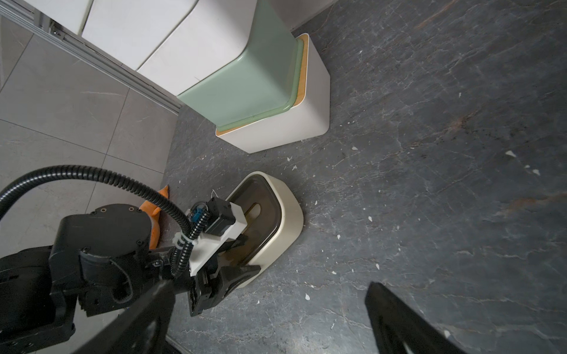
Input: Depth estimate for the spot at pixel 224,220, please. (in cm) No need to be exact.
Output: approximately 21 centimeters
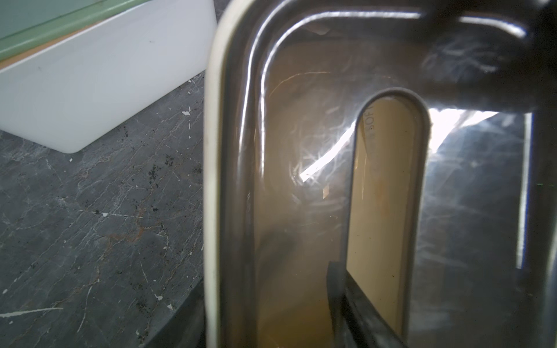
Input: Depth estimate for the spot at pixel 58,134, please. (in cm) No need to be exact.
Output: approximately 18 centimeters
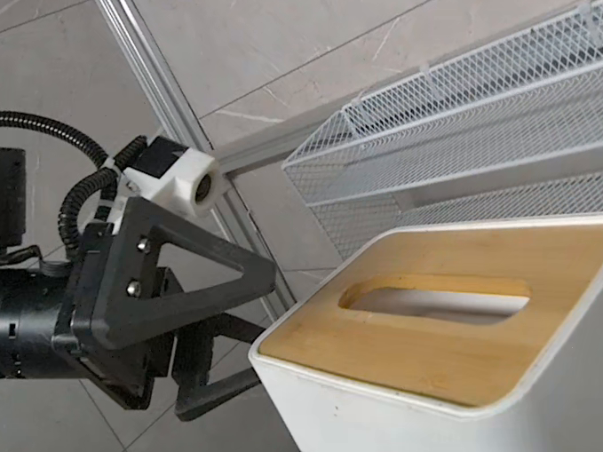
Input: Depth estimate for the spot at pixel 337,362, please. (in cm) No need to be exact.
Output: approximately 26 centimeters
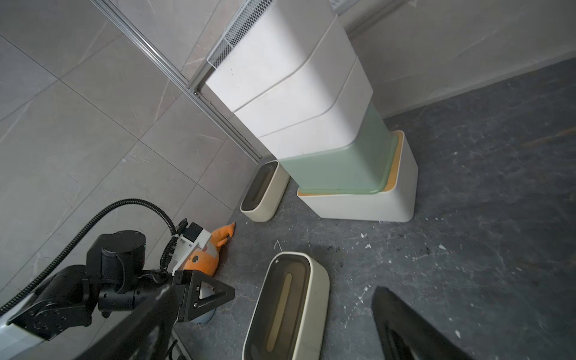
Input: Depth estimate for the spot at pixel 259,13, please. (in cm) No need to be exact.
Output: approximately 21 centimeters
